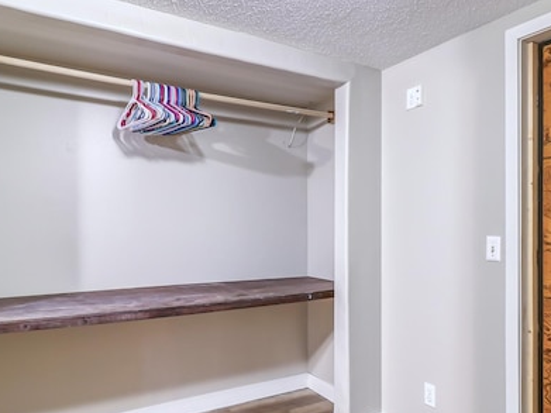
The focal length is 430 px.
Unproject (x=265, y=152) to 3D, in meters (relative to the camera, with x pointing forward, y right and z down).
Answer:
(3.06, -0.06, -0.37)

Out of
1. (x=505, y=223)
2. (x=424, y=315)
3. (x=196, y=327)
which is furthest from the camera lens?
(x=196, y=327)

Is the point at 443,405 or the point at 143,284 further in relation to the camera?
the point at 143,284

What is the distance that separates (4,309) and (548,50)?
8.64ft

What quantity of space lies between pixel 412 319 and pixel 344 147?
3.40 ft

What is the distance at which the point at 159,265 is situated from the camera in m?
2.66

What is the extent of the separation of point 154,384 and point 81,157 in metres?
1.43

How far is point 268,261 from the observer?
9.94ft

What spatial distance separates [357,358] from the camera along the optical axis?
2.39m

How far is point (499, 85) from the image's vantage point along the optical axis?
1902 millimetres

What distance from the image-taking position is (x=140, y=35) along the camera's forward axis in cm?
191

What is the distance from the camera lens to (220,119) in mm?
2905

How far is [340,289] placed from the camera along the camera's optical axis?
2.42 m

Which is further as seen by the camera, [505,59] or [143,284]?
[143,284]

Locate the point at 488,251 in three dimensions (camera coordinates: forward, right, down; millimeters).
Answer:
(1909, 986, 210)

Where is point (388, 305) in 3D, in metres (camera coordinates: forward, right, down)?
(2.46, 0.67, 0.59)

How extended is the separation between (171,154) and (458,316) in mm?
1916

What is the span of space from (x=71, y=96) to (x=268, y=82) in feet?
3.61

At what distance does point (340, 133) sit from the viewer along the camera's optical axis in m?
2.46

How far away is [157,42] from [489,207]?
1.68 meters

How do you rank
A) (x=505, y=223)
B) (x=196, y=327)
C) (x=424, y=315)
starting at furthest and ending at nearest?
(x=196, y=327), (x=424, y=315), (x=505, y=223)

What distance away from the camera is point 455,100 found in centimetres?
210

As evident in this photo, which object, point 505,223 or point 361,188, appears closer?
point 505,223
